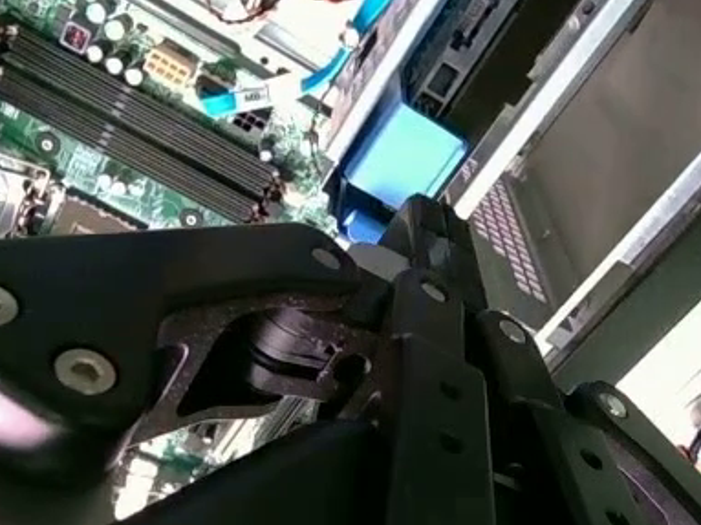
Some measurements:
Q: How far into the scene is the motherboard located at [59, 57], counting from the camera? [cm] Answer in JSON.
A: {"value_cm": 31.9}
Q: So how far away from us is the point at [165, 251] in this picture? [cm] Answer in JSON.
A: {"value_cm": 9.7}
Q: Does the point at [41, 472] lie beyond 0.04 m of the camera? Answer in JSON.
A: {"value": true}
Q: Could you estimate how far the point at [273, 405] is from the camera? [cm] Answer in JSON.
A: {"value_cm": 11.4}
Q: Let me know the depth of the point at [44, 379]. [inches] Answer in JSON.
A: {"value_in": 2.7}
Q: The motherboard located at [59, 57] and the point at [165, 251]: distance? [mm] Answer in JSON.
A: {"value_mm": 259}
